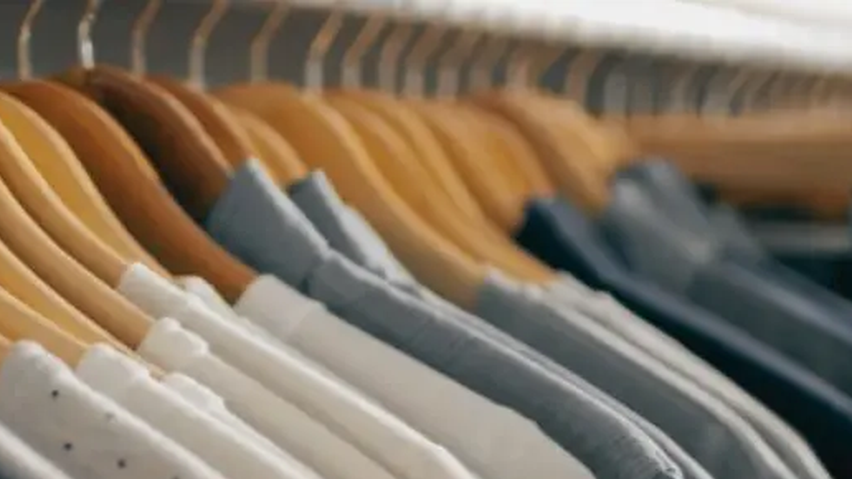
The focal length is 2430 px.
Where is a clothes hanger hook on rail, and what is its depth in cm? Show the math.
Pixel: (321, 50)
Edges: (307, 88), (336, 9)
Size in pixels = sqrt((336 - 307)^2 + (88 - 9)^2) = 84 px
True size ≈ 6.0 cm
Distance from the camera = focal length * true size / size in pixels = 2430 * 6.0 / 84 = 173.6 cm
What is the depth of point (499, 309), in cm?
144.8
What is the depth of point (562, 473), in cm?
126.5
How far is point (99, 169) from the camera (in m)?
1.413
